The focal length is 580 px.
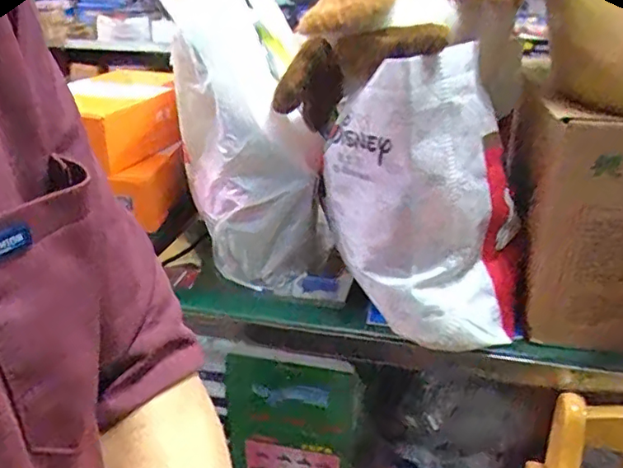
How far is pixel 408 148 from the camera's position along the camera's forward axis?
52.2 cm

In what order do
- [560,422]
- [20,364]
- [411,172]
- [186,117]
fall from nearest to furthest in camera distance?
[20,364]
[411,172]
[560,422]
[186,117]

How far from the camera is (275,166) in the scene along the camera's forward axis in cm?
63.3

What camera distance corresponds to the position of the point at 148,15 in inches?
92.38

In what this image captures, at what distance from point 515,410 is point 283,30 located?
58.7cm

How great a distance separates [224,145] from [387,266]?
0.226 metres

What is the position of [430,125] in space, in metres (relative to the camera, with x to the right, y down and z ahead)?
(0.110, -0.100, 0.534)

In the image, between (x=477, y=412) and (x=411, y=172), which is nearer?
(x=411, y=172)

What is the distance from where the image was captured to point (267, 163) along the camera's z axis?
633 millimetres

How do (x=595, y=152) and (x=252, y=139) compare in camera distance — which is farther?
(x=252, y=139)

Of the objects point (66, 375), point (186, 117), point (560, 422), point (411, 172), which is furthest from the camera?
point (186, 117)

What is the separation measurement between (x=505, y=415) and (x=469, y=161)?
325 mm

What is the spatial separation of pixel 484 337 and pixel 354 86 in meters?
0.287

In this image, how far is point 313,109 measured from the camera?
23.29 inches

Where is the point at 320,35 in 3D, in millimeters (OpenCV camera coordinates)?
(8, -189, 548)

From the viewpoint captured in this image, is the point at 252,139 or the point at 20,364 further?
the point at 252,139

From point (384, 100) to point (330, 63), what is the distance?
0.087 m

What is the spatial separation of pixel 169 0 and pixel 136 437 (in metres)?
0.494

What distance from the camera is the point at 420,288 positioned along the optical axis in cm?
58.2

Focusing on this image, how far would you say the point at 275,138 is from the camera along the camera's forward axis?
24.61 inches

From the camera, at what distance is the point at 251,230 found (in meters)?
0.669

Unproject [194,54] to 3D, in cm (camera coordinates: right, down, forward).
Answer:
(-12.7, -19.4, 62.7)

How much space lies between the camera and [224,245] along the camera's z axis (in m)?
0.703
